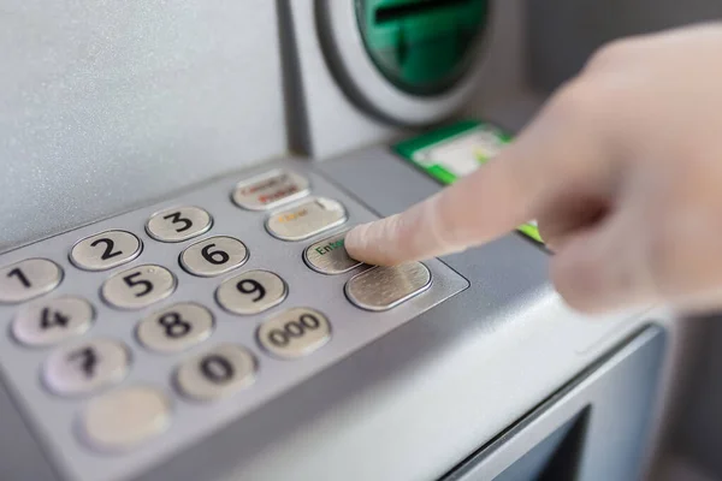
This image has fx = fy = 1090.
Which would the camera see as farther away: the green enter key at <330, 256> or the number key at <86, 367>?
the green enter key
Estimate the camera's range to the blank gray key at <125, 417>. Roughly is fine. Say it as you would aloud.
eight inches
